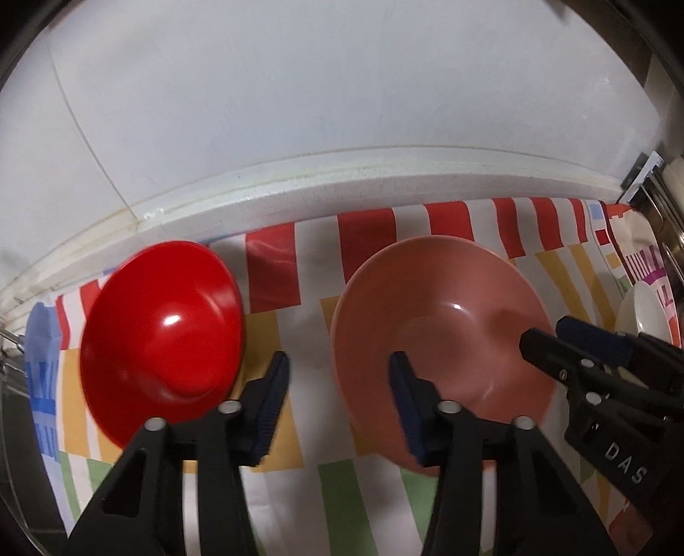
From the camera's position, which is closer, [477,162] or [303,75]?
[303,75]

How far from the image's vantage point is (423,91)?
129mm

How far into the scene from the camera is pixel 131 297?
0.406ft

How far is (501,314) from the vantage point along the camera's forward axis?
13.5 cm

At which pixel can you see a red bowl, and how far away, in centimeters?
(162, 342), 13.9 centimeters

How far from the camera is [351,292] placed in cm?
12.2

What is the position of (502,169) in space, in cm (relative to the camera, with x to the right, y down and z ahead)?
(14.9, -11.1, 18.7)

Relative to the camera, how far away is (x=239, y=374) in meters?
0.095

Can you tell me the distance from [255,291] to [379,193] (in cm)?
11.3

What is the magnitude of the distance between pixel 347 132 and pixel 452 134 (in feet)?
0.277

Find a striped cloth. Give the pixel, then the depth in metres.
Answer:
(299, 273), 0.176 metres

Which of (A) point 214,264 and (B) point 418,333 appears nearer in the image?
(A) point 214,264

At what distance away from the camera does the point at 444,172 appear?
182 mm

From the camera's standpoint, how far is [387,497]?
11.3 centimetres

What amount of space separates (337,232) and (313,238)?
0.055 feet

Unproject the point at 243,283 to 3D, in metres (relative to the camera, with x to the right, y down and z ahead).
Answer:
(-0.066, -0.005, 0.173)

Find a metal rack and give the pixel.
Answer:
[658, 205]

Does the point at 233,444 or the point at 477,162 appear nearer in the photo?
the point at 233,444

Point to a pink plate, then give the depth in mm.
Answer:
(440, 337), 144 mm

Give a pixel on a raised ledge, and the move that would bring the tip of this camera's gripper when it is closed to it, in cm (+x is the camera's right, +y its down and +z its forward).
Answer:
(299,183), offset (-2.8, -11.0, 4.2)

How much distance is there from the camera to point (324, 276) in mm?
177

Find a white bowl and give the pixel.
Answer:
[641,316]

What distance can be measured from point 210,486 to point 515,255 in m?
0.245
